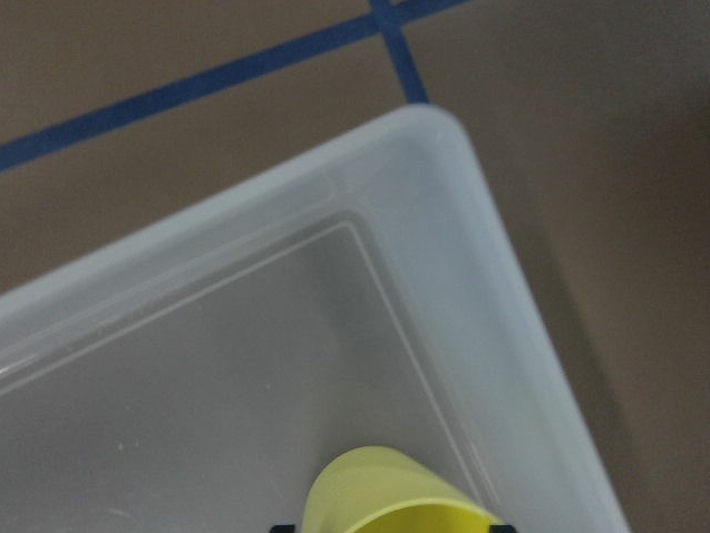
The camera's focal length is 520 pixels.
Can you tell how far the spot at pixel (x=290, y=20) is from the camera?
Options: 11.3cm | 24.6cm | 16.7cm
24.6cm
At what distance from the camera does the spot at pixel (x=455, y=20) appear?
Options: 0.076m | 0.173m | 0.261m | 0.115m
0.261m
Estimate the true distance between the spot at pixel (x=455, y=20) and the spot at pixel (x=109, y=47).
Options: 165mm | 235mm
165mm
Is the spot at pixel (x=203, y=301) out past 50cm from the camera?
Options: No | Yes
No
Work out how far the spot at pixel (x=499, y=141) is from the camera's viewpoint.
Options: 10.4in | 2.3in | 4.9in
10.4in
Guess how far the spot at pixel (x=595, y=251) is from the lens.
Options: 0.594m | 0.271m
0.271m
